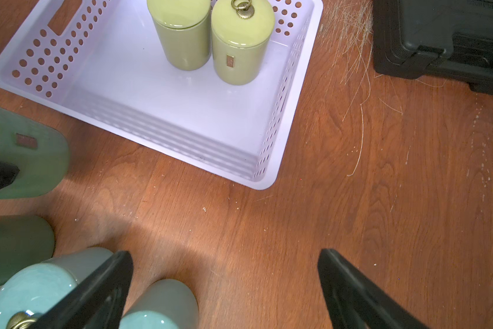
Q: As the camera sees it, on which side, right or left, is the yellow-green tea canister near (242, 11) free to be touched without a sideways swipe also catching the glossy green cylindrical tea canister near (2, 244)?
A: right
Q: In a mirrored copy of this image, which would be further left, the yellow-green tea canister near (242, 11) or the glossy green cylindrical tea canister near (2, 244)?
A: the yellow-green tea canister
